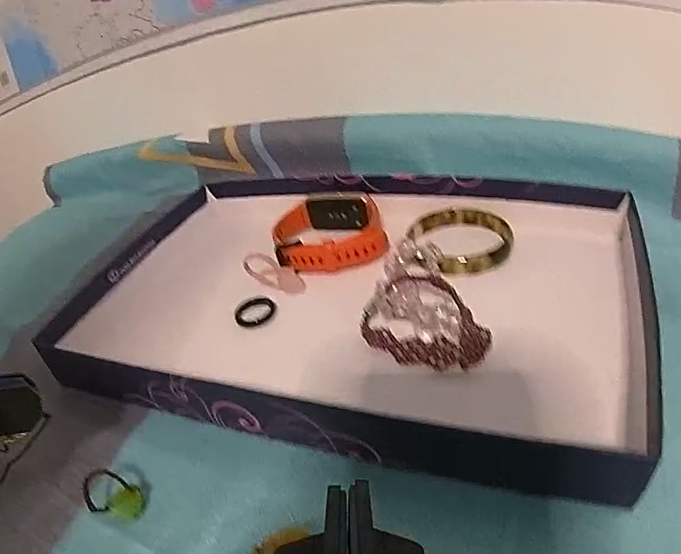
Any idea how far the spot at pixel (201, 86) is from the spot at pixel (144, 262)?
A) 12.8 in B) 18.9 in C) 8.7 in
C

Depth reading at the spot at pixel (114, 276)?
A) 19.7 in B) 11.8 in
B

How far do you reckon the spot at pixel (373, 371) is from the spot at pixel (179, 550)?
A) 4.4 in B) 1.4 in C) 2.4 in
A

